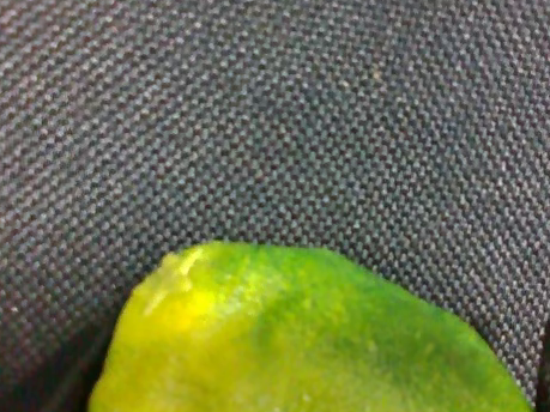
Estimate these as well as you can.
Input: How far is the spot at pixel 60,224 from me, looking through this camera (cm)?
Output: 12.4 cm
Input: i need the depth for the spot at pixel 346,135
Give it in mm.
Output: 127 mm
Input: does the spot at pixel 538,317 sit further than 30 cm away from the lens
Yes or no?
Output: No
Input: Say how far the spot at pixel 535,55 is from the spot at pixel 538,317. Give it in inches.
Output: 2.0 in
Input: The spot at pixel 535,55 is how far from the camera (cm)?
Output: 12.8 cm
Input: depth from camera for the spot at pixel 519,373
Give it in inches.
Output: 5.6 in
